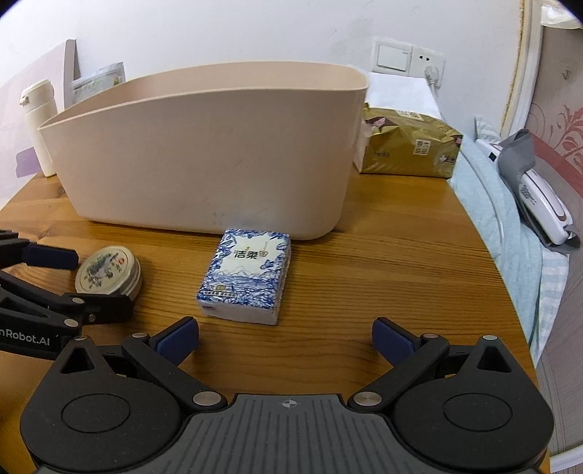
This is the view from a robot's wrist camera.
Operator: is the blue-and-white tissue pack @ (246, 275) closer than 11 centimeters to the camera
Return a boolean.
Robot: False
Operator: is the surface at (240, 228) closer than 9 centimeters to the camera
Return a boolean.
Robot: False
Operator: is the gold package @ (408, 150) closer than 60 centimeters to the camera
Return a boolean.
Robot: True
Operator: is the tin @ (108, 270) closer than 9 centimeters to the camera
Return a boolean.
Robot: False
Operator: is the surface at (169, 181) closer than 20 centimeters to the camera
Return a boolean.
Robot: True
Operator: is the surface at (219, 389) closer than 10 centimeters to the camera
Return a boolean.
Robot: False
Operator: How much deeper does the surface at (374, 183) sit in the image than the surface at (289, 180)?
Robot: Around 12.2 centimeters deeper.
